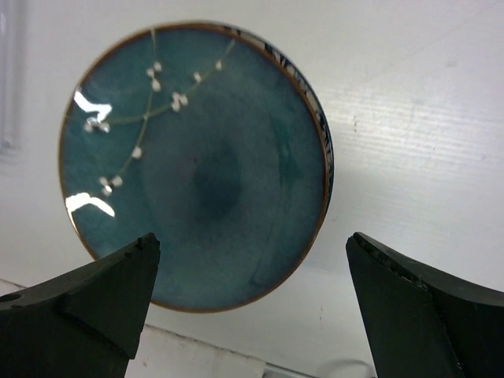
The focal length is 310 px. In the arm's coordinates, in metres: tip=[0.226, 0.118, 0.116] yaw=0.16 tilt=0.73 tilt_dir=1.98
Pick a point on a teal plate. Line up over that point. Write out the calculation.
Teal plate: pixel (194, 143)
Where the gripper would land: (275, 207)
Gap right in the image ~ -0.064 m
Gap up in the image ~ 0.047 m
Image right, in the arm's axes = (cos(yaw), sin(yaw)) = (cos(0.16), sin(0.16)) = (0.987, 0.159)
Image up, in the arm's axes = (-sin(yaw), cos(yaw)) = (-0.159, 0.987)
Move = gap right * image right + gap up * image up = -0.064 * (0.987, 0.159) + 0.047 * (-0.159, 0.987) = (-0.071, 0.036) m
Target = tip + move = (0.226, 0.118) + (-0.071, 0.036) = (0.155, 0.154) m
Length of the move = sqrt((-0.071)**2 + 0.036**2) = 0.080 m
Already lined up (within 0.02 m)? 0.080 >= 0.02, so no
